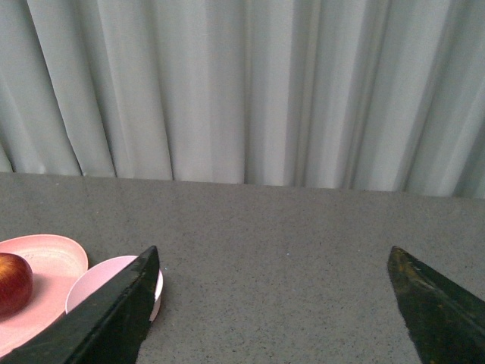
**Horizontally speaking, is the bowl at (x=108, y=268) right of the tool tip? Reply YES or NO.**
NO

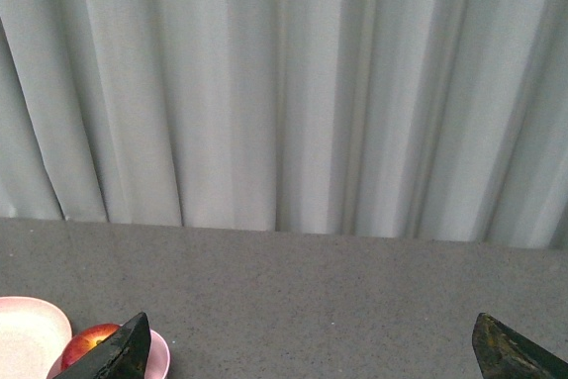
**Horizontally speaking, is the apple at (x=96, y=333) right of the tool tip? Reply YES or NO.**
NO

